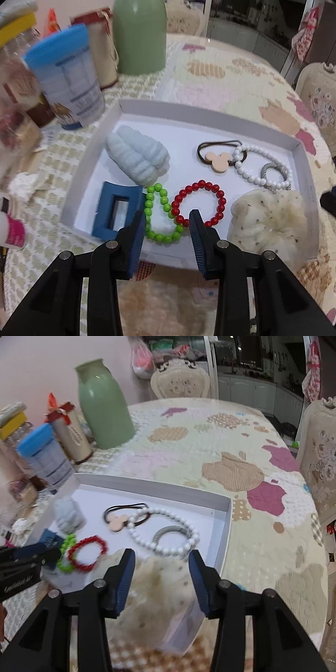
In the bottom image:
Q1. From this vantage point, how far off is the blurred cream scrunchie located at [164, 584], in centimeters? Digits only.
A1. 15.5

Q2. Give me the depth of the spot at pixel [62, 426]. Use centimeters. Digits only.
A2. 30.0

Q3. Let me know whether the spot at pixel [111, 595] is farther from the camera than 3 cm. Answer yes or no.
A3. Yes.

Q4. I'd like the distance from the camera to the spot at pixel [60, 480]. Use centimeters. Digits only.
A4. 32.9

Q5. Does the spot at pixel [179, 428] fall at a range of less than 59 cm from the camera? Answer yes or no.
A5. Yes.

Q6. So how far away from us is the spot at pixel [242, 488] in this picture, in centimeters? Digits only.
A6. 26.2

